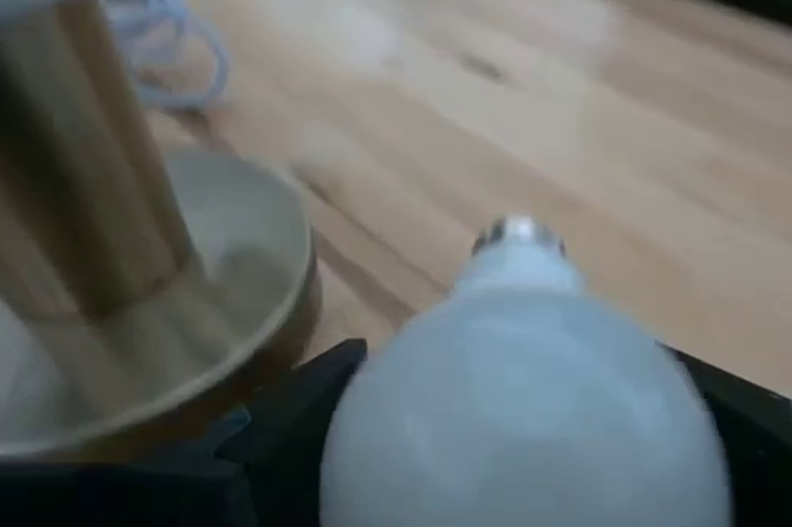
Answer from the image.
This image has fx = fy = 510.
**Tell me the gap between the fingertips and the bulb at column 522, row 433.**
About 4.5 centimeters.

